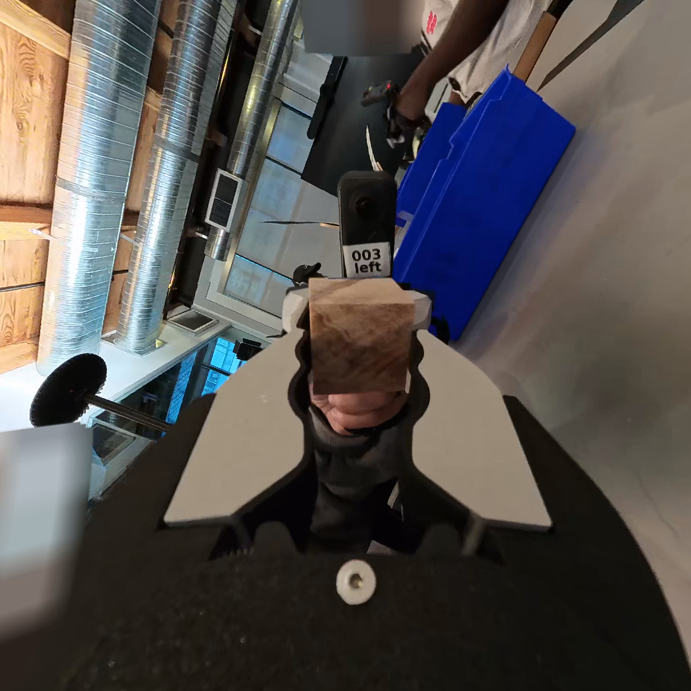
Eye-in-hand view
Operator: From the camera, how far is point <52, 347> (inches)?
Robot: 113.3 inches.
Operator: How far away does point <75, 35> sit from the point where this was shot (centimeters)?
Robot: 217.9 centimeters.
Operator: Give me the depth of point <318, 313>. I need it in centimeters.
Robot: 12.0 centimeters.
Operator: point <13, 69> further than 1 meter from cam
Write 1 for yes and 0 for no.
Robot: 1
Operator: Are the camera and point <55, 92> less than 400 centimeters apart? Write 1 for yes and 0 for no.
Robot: 1
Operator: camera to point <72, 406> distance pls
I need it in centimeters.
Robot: 163.2 centimeters.
